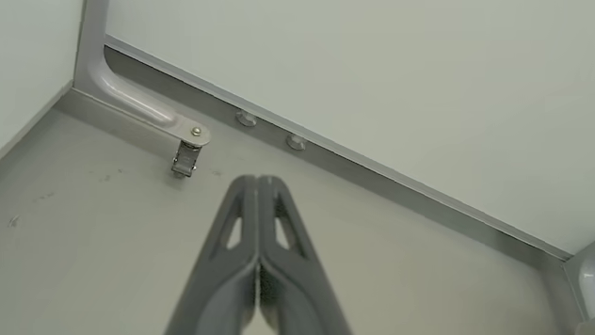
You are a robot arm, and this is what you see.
Q1. Please determine whether the surface at 85,103 is closer to the camera than the surface at 43,224. True or false?
A1. False

Q2. Please determine whether the surface at 150,333 is closer to the camera than the surface at 94,184. True or false?
A2. True

Q3. Please determine whether the surface at 165,36 is closer to the camera than the surface at 45,192. True or false?
A3. False

Q4. If you measured straight from the surface at 165,36 to the surface at 85,103 with a ruler, what would you get? Answer in cm.
A4. Approximately 16.1 cm

Q5. Taking 30 cm as the threshold, is the surface at 41,74 beyond it from the camera? True or false?
A5. True

